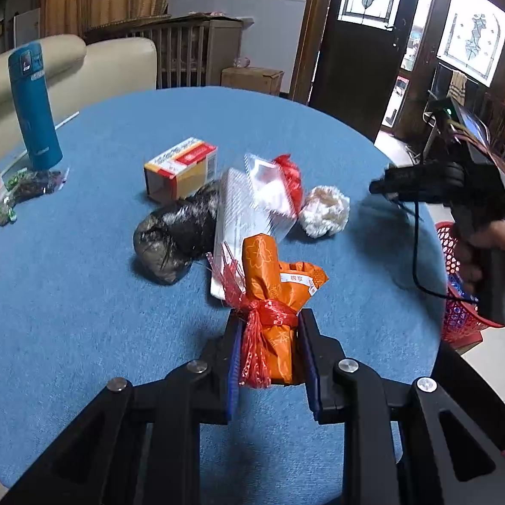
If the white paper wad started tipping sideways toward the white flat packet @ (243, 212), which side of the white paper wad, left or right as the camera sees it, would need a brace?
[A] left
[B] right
A
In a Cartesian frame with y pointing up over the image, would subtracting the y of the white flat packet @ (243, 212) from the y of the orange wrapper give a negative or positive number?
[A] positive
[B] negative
B
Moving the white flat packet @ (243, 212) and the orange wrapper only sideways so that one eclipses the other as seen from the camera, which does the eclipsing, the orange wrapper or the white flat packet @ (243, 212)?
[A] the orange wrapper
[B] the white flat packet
A
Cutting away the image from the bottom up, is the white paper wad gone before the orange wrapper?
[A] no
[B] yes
A
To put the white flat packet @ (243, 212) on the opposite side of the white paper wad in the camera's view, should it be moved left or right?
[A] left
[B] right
B
